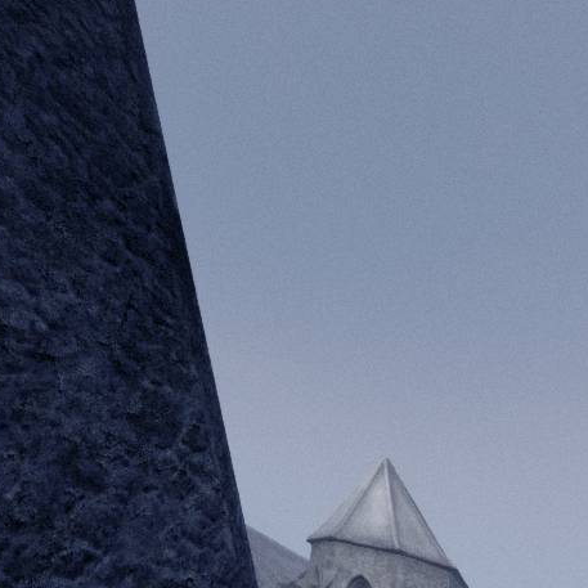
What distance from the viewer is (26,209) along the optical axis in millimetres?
2136

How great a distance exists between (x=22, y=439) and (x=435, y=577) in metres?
20.6

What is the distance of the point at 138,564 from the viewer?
247cm

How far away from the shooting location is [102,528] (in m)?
2.29

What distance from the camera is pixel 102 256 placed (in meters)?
2.54

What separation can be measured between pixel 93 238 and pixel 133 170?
67 cm

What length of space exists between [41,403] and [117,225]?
1230 mm

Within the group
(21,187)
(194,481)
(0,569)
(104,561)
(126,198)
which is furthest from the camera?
(194,481)

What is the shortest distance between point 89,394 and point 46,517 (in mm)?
661

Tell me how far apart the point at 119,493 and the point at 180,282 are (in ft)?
5.02

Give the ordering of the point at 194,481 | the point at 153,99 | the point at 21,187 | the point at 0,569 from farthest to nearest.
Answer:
1. the point at 153,99
2. the point at 194,481
3. the point at 21,187
4. the point at 0,569

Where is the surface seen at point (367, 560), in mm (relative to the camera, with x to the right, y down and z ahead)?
(2981, 11302, 17730)

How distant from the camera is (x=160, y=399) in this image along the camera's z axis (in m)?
2.82

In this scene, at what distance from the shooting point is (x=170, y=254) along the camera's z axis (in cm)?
311

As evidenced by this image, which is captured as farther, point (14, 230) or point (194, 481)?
point (194, 481)

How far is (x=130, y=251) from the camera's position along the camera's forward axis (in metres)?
2.76

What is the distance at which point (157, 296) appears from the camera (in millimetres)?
2929

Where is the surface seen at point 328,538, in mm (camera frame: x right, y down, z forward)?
(1444, 11060, 18726)

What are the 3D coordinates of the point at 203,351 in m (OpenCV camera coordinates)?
(-0.78, 0.49, 3.39)

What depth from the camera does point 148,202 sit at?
117 inches

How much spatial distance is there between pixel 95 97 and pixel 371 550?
20099 millimetres

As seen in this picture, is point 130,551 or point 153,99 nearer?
point 130,551

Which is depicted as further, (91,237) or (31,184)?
(91,237)
